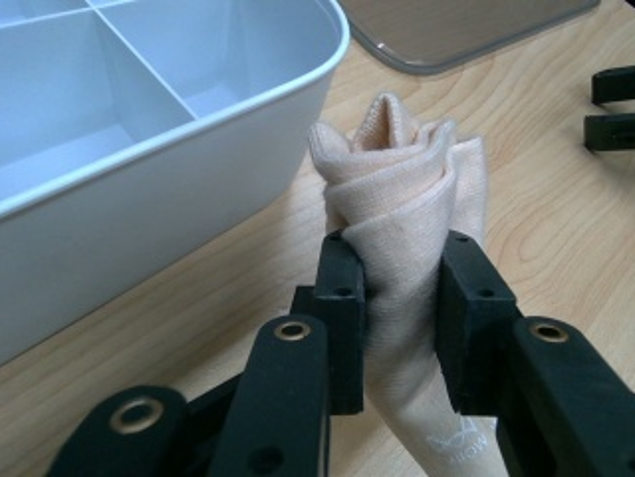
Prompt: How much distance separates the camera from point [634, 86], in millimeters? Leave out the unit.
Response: 286

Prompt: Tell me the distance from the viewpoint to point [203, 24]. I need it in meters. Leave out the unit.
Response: 0.187

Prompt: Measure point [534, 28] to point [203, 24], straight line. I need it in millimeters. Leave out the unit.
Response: 287

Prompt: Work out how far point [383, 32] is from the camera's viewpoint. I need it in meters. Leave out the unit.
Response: 0.284

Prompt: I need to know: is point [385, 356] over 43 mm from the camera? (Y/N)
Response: Y

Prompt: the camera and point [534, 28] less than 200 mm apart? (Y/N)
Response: N

